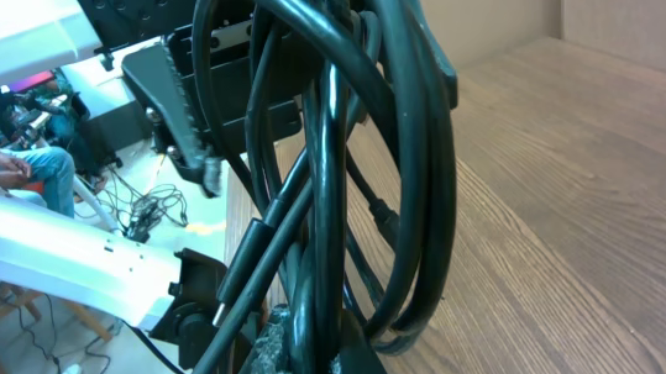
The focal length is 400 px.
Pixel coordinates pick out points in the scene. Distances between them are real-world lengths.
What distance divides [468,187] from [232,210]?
440mm

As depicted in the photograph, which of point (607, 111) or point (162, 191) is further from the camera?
point (162, 191)

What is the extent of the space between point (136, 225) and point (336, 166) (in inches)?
114.21

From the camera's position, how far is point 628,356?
36.0 cm

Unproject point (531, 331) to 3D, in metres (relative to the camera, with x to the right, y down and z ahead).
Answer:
(0.199, 0.145, 0.405)

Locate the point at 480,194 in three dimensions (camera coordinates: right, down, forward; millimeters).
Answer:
(214, 11, 587)

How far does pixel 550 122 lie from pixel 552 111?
0.120ft

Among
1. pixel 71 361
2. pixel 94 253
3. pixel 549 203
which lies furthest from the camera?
pixel 71 361

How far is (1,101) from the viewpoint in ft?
6.847

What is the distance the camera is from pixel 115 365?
5.704 feet

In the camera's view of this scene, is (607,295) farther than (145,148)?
No

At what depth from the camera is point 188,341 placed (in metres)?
0.362

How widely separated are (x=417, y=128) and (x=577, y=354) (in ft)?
1.336

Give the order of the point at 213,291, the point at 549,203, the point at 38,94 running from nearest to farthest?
the point at 213,291
the point at 549,203
the point at 38,94

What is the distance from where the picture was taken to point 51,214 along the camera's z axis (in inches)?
13.24

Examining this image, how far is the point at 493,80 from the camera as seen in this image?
84.7 centimetres

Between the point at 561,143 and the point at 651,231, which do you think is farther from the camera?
the point at 561,143

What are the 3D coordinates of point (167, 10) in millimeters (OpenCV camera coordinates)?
(-98, -104, 232)

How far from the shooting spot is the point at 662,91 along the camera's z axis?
25.03 inches

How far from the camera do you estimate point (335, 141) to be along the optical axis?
3.12 inches

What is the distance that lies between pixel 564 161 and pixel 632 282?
0.222 m

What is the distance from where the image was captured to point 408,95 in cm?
6.9

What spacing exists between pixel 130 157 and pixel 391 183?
12.313ft
